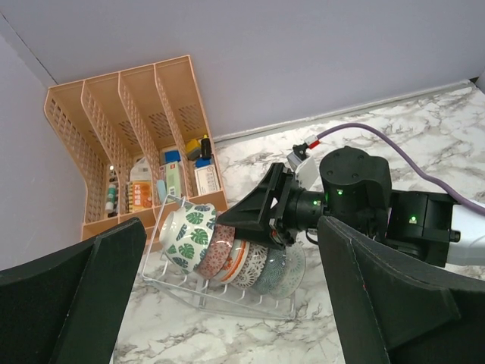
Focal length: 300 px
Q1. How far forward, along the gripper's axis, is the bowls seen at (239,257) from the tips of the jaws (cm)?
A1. About 13.3cm.

